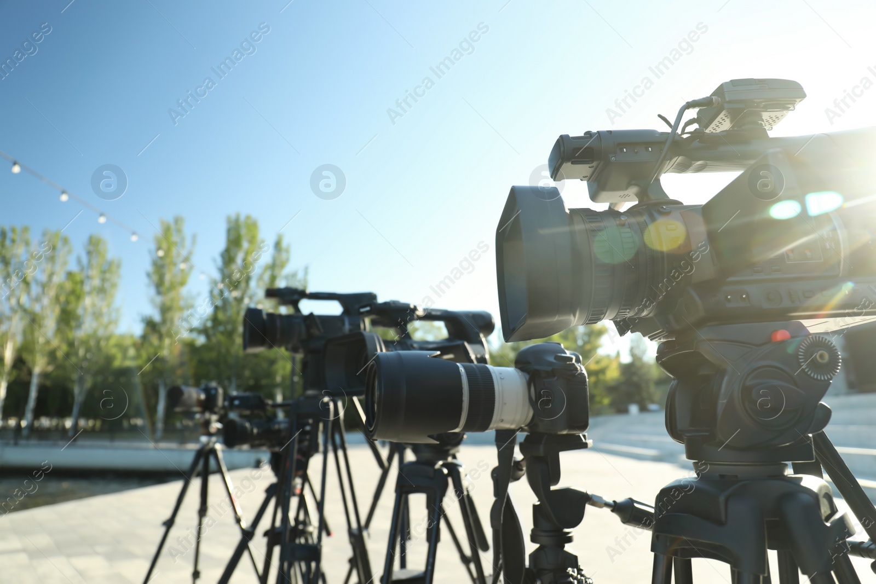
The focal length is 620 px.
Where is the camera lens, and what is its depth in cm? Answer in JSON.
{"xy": [585, 262], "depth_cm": 52.1}
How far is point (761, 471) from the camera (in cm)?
50.2
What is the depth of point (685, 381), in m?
0.553
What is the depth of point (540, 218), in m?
0.514
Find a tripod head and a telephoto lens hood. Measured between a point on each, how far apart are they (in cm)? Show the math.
Tripod head: pixel (748, 391), depth ~ 48.4 cm
Telephoto lens hood: pixel (534, 264), depth ~ 50.1 cm
Offset in the image plane ~ 19.4 cm
Depth offset = 50.1 - 48.4 = 1.7 cm
Distance = sqrt(offset in the image plane**2 + depth offset**2) = sqrt(19.4**2 + 1.7**2) = 19.5 cm
